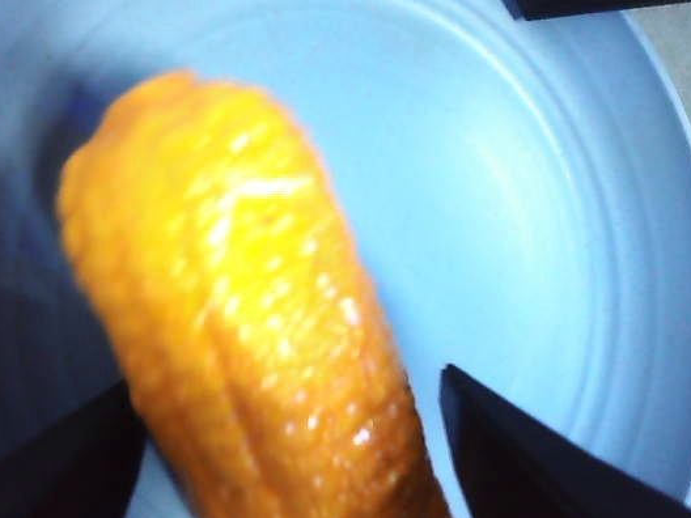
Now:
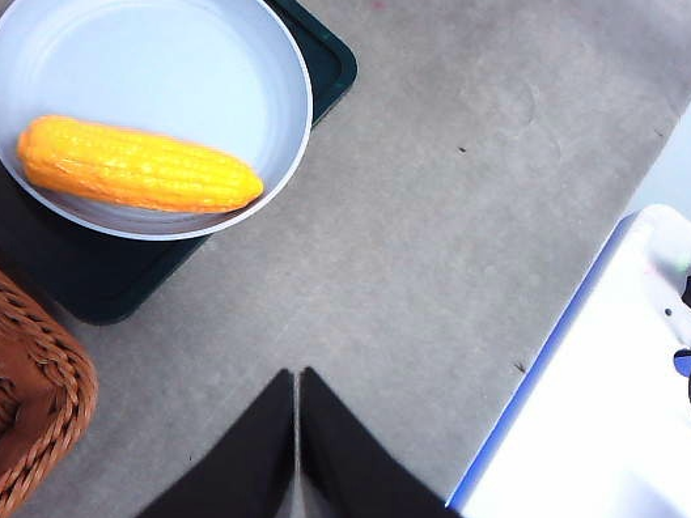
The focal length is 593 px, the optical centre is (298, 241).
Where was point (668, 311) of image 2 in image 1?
out of view
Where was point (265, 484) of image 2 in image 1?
on the gripper
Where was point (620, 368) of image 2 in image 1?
out of view
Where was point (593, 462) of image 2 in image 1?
out of view
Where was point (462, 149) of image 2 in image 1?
hidden
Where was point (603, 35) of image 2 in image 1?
out of view
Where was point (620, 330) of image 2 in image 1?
out of view
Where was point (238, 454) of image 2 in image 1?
on the gripper
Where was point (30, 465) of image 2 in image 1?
out of view
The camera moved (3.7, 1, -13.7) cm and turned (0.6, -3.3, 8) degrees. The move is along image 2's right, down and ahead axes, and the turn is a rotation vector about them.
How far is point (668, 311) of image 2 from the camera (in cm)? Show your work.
Same point in image 1: out of view, so can't triangulate
Depth ≈ 44.4 cm
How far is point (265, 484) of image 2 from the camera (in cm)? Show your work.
Same point in image 1: it moves with the camera, so can't triangulate
Depth ≈ 8.2 cm
